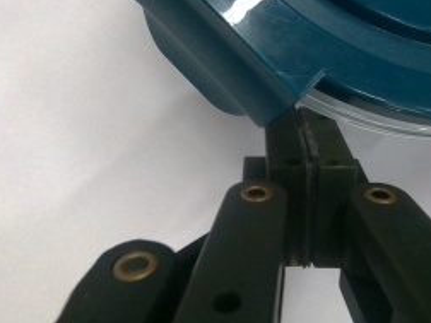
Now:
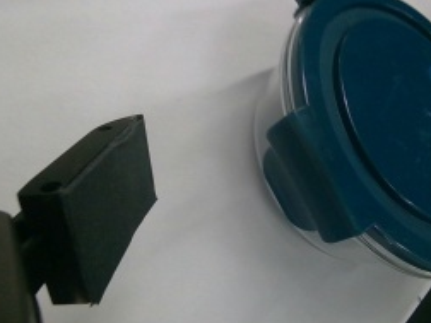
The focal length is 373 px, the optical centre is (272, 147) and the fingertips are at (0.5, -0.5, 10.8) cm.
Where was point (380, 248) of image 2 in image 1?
[354, 111]
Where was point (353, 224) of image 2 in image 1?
[283, 86]
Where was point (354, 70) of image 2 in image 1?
out of view
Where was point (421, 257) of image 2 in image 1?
out of view
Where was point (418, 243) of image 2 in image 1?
[425, 86]
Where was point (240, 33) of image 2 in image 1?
out of view
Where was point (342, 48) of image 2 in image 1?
out of view
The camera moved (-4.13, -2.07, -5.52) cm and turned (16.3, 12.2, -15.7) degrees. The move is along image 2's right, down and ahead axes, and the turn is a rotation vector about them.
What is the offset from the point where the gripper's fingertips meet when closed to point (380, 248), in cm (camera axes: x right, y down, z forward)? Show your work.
Same point in image 1: (354, 111)
Lens distortion: small
Corrected for the turn = (354, 111) rotated by (-16.3, -12.2, 15.7) degrees = (267, 229)
Shift in x = 267 - 380 = -113 px
Pixels from centre = 267 - 272 = -5 px
Depth = (focal length · move right - pixels from centre · move ahead) / shift = (373 · (-4.13) - (-5) · (-5.52)) / (-113) = (-1540.49 - 27.6) / (-113) = -1568.09 / (-113) = 13.9 cm
Right of the camera = (x - centre x) · depth / focal length = (380 - 272) · 13.9 / 373 = 4.0 cm
Down from the camera = (y - centre y) · depth / focal length = (248 - 147) · 13.9 / 373 = 3.8 cm
Offset = (right, down, depth) - fingertips = (4.0, 3.8, 13.9) - (0.5, -0.5, 10.8) = (3.5, 4.3, 3.1) cm
Between the fingers? no
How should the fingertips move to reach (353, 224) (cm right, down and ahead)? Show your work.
Same point in image 1: (283, 86)
Lens distortion: small
Corrected for the turn = (283, 86) rotated by (-16.3, -12.2, 15.7) degrees = (205, 186)
Shift in x = 205 - 353 = -148 px
Pixels from centre = 205 - 272 = -67 px
Depth = (focal length · move right - pixels from centre · move ahead) / shift = (373 · (-4.13) - (-67) · (-5.52)) / (-148) = (-1540.49 - 369.84) / (-148) = -1910.33 / (-148) = 12.9 cm
Right of the camera = (x - centre x) · depth / focal length = (353 - 272) · 12.9 / 373 = 2.8 cm
Down from the camera = (y - centre y) · depth / focal length = (224 - 147) · 12.9 / 373 = 2.7 cm
Offset = (right, down, depth) - fingertips = (2.8, 2.7, 12.9) - (0.5, -0.5, 10.8) = (2.3, 3.2, 2.1) cm
Between the fingers? no
